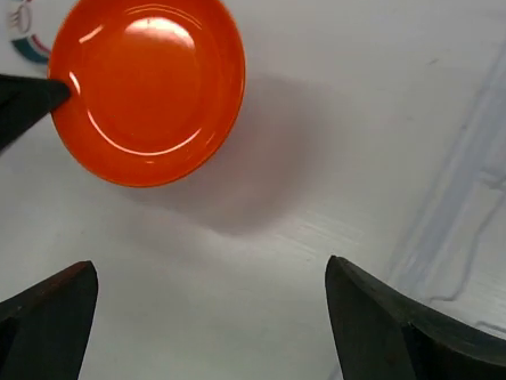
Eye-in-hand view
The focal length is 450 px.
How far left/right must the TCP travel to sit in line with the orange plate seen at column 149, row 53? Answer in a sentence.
That's 4.9 cm left.
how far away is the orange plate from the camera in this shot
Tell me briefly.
32.3 cm or so.
